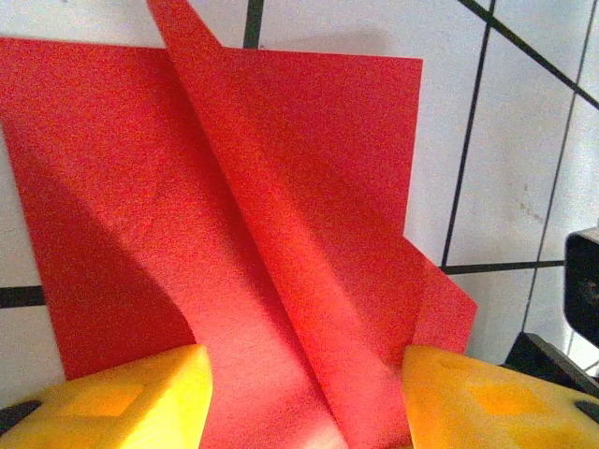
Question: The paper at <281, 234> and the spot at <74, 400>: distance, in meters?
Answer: 0.053 m

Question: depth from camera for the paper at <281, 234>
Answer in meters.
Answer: 0.093 m

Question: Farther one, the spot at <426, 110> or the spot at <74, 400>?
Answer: The spot at <426, 110>

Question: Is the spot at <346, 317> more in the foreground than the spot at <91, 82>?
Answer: Nope

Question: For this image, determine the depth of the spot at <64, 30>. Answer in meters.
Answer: 0.065 m

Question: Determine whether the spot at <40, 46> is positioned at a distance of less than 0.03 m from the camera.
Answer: Nope

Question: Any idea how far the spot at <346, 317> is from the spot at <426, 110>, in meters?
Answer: 0.076 m

